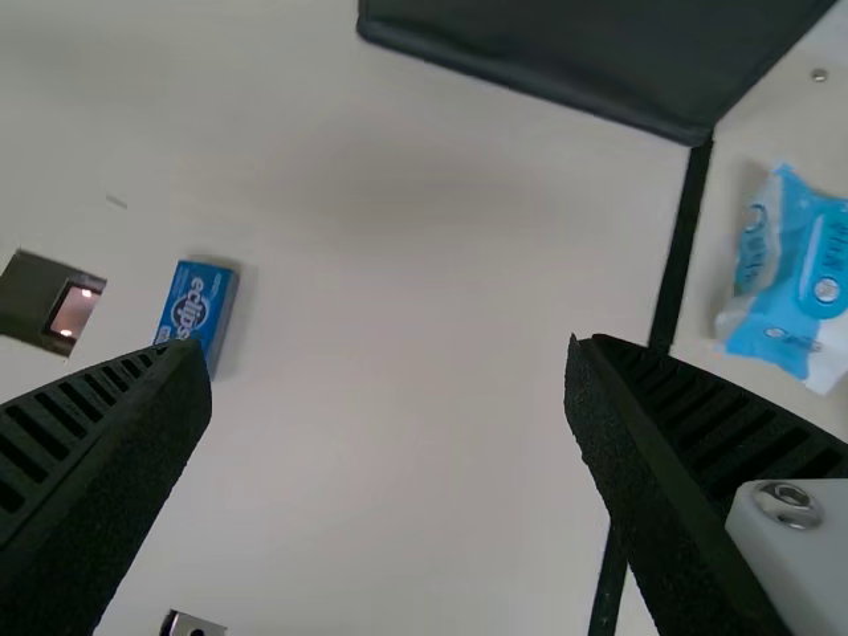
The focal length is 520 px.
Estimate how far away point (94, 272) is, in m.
0.369
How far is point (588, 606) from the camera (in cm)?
33.8
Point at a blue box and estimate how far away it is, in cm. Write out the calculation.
Location: (194, 309)
Opposite edges: (164, 304), (227, 322)
Span in the image = √((227 - 164)² + (322 - 304)²) = 66 px
Real span ≈ 4.2 cm
Distance from the camera = focal length × real span / span in the image = 520 × 4.2 / 66 = 33.1 cm
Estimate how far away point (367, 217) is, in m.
0.391
